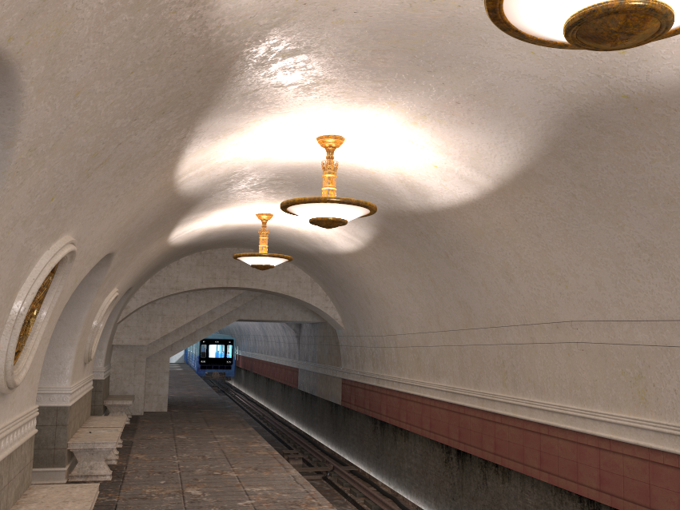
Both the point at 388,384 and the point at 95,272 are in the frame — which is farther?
the point at 388,384

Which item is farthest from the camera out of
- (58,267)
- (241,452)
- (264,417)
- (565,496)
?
(264,417)

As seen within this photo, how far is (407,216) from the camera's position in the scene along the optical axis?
960cm

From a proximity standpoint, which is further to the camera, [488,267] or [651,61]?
[488,267]

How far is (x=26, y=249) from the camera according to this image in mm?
4395

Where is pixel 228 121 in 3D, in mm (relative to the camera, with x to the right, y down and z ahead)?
(-944, -1132, 6061)

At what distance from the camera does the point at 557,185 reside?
21.3 feet

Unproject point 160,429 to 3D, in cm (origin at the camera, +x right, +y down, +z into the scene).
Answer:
(-370, 360, 1465)

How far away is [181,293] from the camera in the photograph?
56.2 feet

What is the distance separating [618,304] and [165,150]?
4.43 metres

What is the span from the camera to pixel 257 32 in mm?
4273

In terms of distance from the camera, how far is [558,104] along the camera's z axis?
544cm

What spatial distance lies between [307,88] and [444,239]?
13.5ft

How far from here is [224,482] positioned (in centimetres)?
942

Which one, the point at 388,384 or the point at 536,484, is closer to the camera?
the point at 536,484

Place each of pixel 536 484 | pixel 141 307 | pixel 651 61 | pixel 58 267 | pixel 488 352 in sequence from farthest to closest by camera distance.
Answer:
pixel 141 307, pixel 488 352, pixel 536 484, pixel 58 267, pixel 651 61

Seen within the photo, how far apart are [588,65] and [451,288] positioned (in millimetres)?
5741

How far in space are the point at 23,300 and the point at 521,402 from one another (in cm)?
628

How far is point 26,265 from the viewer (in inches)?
182

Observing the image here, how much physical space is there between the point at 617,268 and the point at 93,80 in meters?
5.03

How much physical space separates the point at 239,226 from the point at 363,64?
828cm

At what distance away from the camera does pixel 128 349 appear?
17.4 meters

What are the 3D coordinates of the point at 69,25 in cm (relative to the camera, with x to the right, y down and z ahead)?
(-102, -87, 271)
